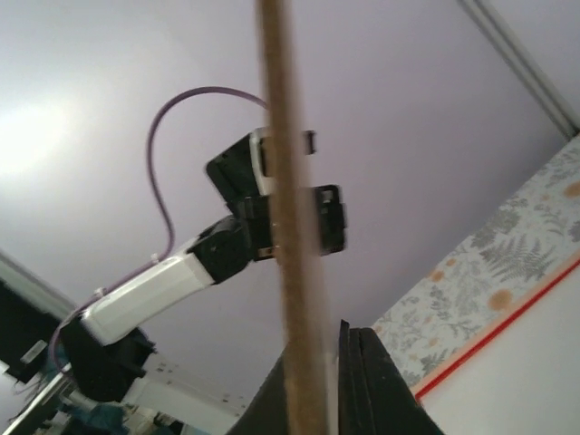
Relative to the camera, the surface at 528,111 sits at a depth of 76.5cm.
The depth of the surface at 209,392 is 57.0cm.
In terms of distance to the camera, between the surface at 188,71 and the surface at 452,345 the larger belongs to the surface at 188,71.
